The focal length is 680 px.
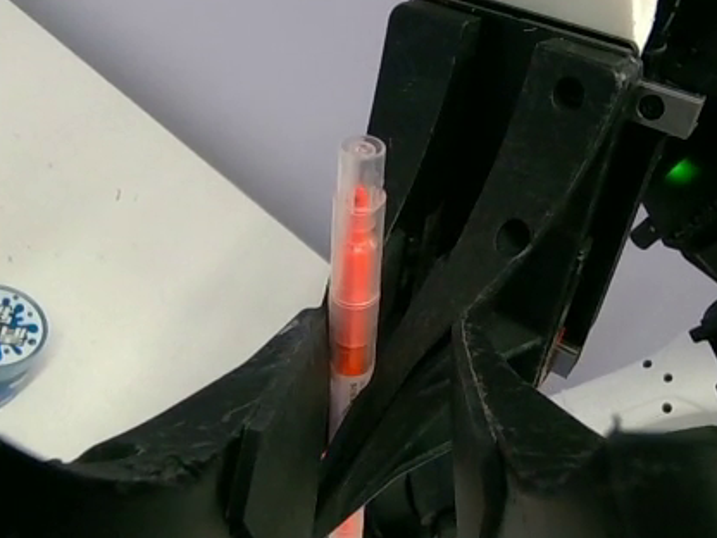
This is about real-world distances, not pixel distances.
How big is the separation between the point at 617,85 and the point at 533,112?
0.061 feet

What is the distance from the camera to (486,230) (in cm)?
15.1

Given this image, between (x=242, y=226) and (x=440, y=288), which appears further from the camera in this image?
(x=242, y=226)

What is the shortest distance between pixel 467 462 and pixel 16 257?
0.587 m

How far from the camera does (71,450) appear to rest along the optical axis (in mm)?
514

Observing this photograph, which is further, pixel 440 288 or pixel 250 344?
pixel 250 344

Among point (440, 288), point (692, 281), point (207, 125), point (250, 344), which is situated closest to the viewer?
point (440, 288)

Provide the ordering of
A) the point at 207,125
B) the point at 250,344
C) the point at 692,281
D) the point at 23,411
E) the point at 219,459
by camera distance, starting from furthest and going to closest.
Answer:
the point at 207,125
the point at 692,281
the point at 250,344
the point at 23,411
the point at 219,459

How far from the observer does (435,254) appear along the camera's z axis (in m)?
0.180

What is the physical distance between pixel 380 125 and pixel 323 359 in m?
0.064

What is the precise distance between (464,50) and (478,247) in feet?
0.152

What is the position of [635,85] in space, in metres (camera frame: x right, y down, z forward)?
(0.062, -0.041, 0.146)

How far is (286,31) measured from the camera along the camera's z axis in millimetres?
711

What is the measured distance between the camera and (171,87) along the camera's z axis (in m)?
0.791

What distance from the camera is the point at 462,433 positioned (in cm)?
8.2

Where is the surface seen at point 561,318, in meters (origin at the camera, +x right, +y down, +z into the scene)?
(0.055, 0.013, 0.180)

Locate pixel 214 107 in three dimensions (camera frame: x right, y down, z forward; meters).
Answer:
(-0.164, -0.185, 0.789)

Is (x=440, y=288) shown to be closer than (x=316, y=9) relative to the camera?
Yes

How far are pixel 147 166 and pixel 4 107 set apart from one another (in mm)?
138

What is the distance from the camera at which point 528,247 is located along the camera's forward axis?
147 mm

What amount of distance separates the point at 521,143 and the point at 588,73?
0.067ft

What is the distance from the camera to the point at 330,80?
2.380ft

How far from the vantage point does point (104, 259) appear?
2.057 ft
